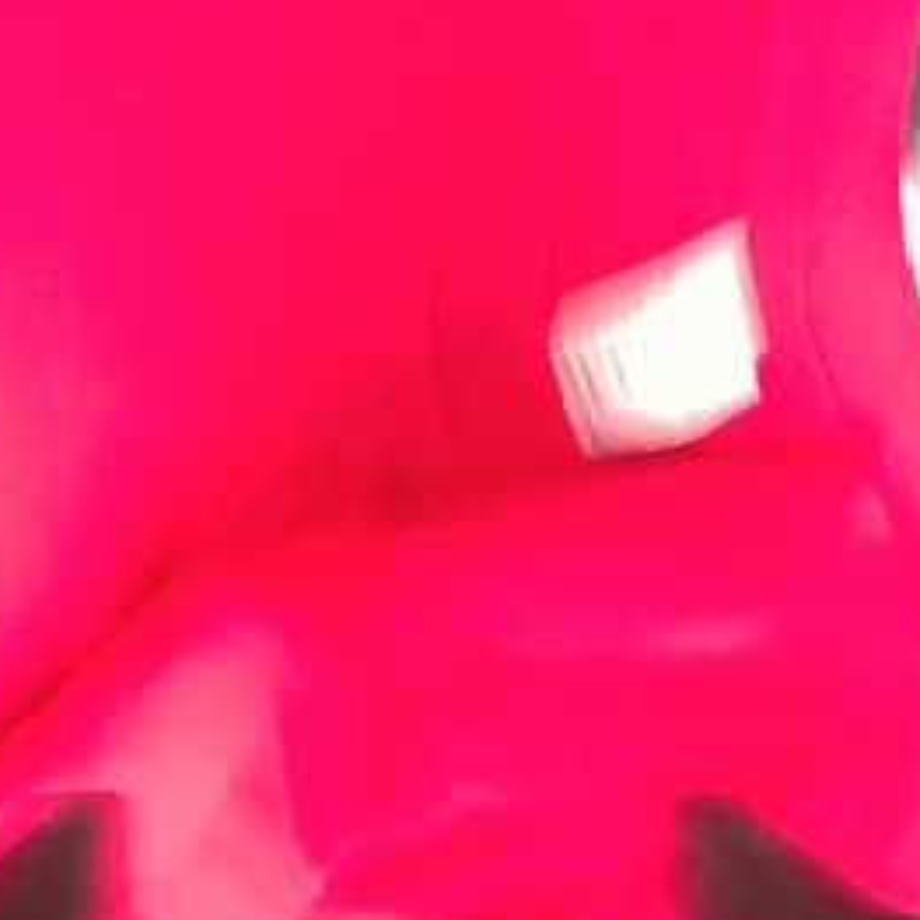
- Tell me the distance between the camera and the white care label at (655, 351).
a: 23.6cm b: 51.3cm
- a
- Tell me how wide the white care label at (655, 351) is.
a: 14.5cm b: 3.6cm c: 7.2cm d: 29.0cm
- b
